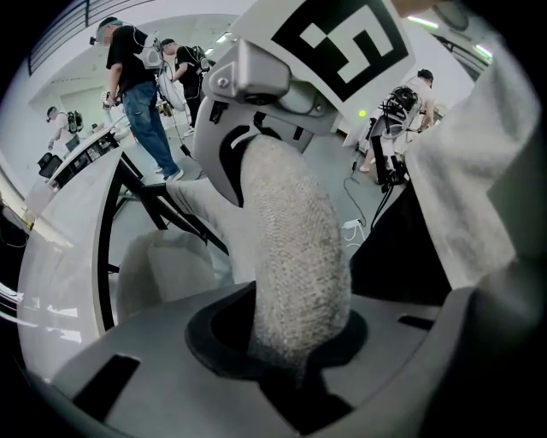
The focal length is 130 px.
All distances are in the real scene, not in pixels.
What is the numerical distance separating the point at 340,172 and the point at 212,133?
1.79m

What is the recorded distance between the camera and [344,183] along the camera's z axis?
1.40 meters

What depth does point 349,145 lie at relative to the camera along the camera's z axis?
212.3 centimetres

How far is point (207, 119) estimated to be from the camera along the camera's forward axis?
9.1cm

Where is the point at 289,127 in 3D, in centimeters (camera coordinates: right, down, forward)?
(1.7, -9.2, 11.2)

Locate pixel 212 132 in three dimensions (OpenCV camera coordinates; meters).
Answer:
(-0.054, -0.078, 0.097)

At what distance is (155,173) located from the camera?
122.6 cm

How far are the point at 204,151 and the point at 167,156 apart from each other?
4.991ft

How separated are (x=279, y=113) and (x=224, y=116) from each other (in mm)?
49

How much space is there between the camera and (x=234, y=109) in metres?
0.09

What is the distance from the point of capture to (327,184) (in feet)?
4.43

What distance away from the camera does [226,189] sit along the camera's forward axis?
13.0 centimetres

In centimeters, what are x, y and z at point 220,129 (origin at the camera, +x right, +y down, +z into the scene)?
(-4.7, -8.0, 9.7)

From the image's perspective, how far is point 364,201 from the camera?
4.201ft

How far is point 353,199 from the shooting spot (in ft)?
4.17

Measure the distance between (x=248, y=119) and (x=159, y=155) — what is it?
1.56m

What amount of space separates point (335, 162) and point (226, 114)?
194.2cm
